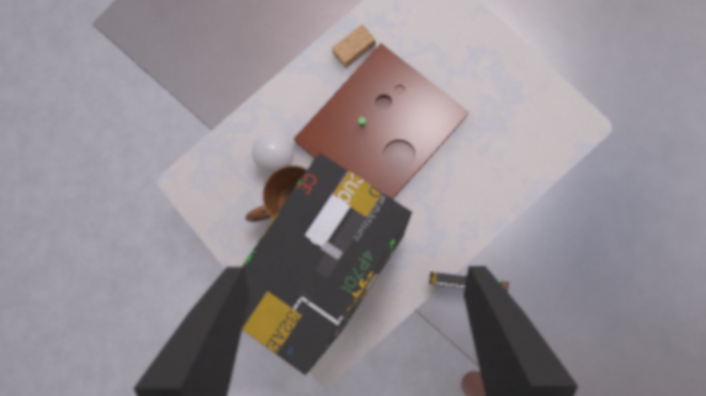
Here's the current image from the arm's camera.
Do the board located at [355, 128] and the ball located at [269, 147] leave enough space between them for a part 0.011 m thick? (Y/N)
N
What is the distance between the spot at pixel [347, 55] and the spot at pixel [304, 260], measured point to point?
0.359 m
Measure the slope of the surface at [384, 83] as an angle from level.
0°
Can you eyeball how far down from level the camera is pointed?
79°
